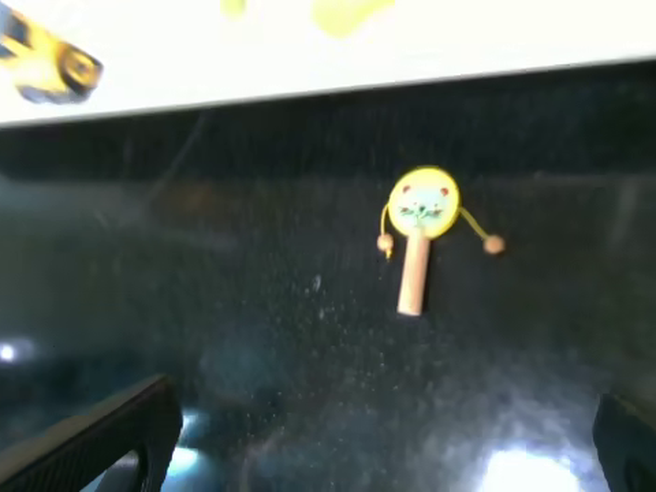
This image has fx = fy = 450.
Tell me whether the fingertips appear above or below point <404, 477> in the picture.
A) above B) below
A
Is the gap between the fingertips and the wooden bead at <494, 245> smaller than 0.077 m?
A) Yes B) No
B
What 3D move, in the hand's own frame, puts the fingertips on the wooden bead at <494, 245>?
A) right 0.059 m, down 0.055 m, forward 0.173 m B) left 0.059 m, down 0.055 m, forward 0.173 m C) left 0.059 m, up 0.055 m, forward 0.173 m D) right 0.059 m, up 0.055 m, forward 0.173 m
A
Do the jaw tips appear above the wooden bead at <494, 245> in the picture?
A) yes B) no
B
